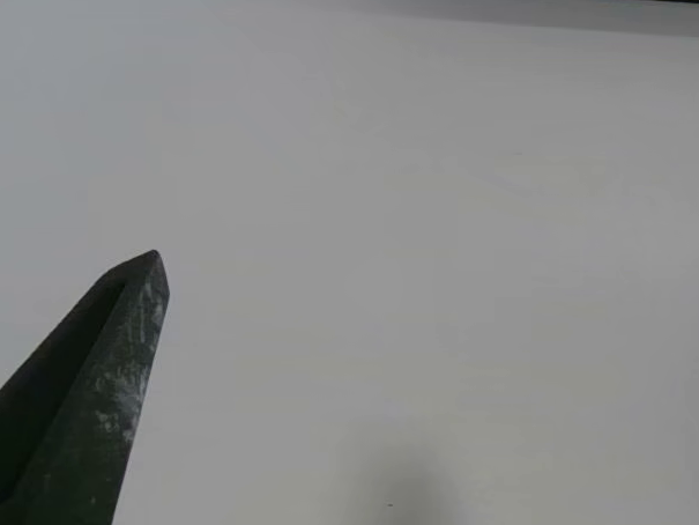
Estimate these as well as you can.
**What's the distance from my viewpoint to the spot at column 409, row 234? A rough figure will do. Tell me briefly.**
It's about 0.27 m away.

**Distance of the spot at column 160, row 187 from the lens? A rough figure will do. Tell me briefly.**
0.29 m.

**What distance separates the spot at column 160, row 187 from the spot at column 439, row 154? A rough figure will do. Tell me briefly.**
0.11 m

